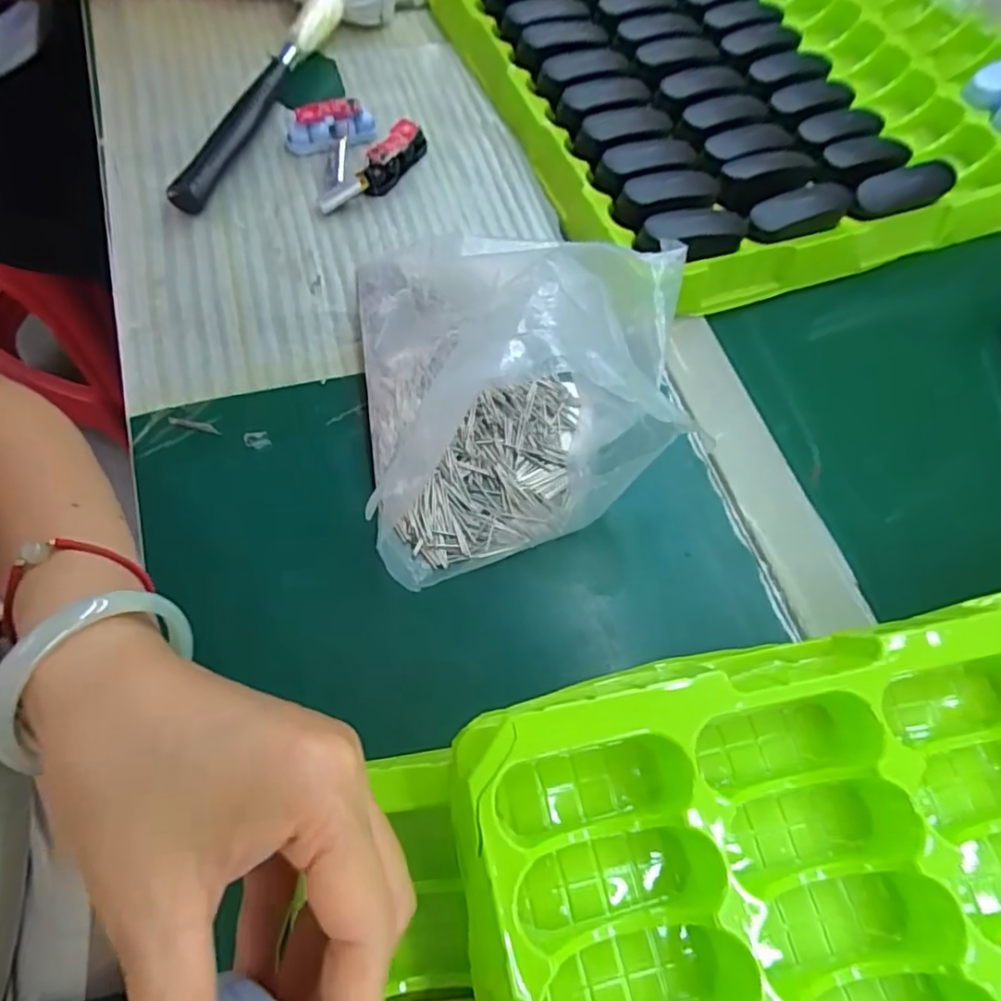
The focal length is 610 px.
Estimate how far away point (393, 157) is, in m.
0.396
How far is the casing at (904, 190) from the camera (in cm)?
38.0
